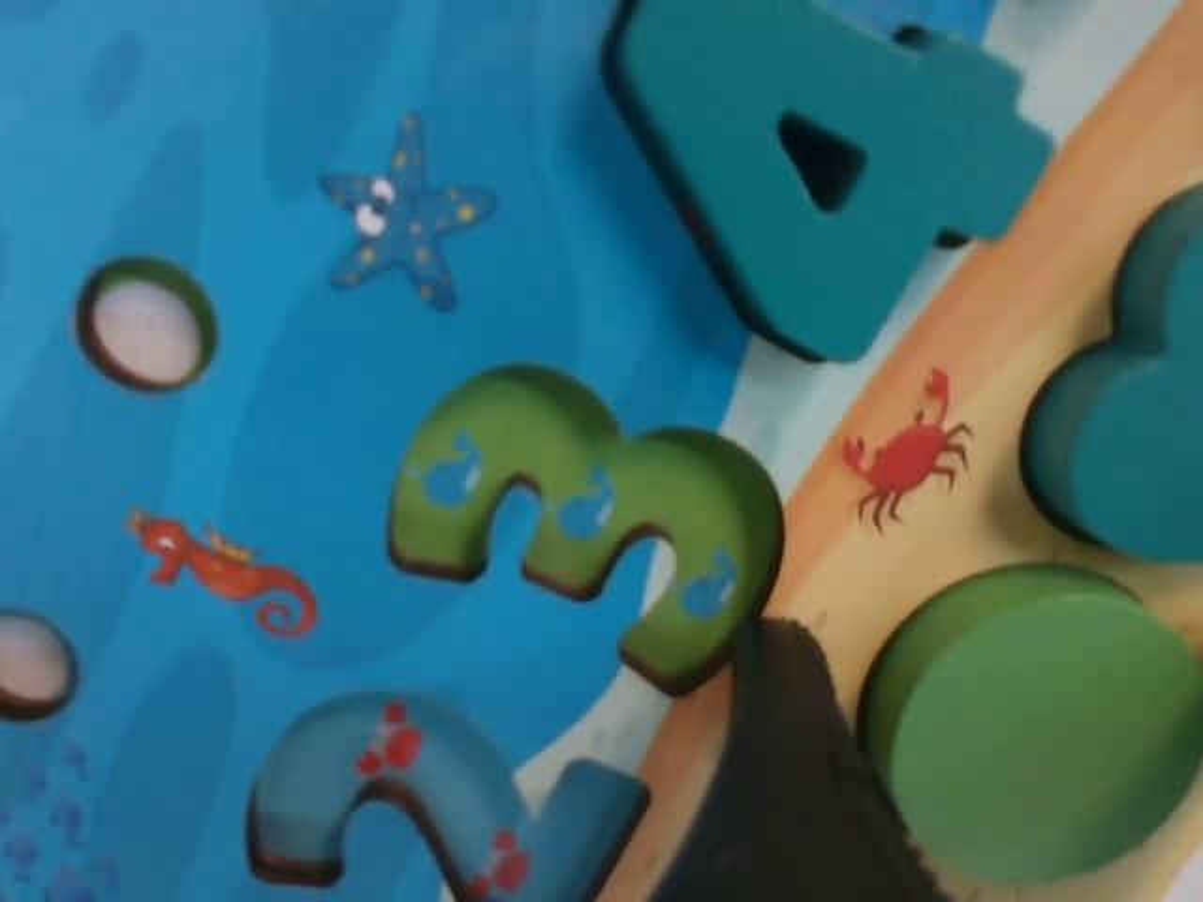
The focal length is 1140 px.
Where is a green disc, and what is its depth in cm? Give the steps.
Location: (1044, 722)
Edge pixels: (963, 581), (1115, 858)
Span in pixels = √((1115 - 963)² + (858 - 581)²) = 316 px
Real span ≈ 3.6 cm
Distance = focal length × real span / span in pixels = 1140 × 3.6 / 316 = 13.0 cm
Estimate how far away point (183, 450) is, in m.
0.116
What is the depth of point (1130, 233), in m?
0.113
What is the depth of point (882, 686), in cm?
12.4
